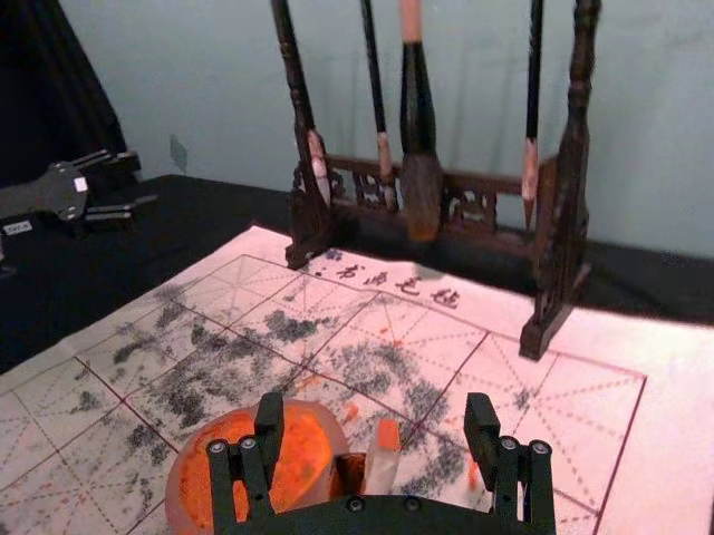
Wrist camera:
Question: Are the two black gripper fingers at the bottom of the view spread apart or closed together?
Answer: Spread apart

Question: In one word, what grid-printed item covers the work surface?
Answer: Mat

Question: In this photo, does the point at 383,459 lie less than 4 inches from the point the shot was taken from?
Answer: no

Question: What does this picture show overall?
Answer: A robot gripper reaches over a stained, grid-lined white mat with a round orange dish on it and a dark carved rack of hanging brushes behind.

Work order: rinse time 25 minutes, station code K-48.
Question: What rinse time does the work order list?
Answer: 25 minutes

